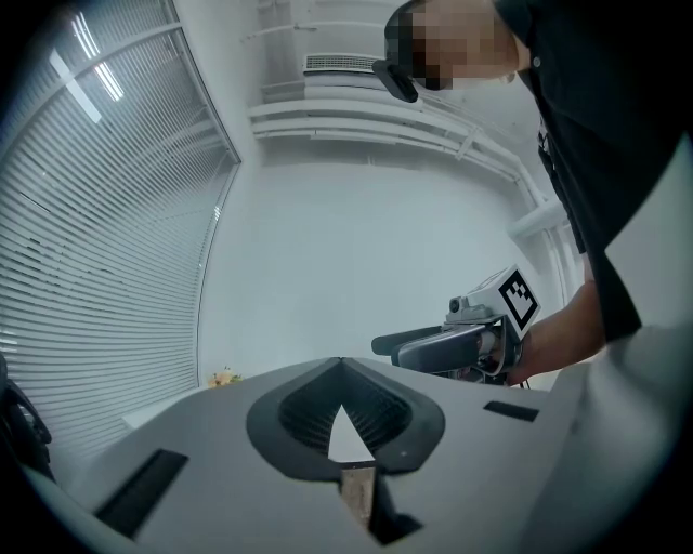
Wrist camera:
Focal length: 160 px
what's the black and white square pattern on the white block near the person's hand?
a fiducial marker tag
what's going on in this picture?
a fisheye view from a gripper shows a pointed blade with a wooden-looking handle near the jaws, while a person in a dark shirt and cap leans in holding another gripper-like device in a white room.
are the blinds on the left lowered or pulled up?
the blinds are lowered over the window.
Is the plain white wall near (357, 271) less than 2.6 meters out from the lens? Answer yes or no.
yes
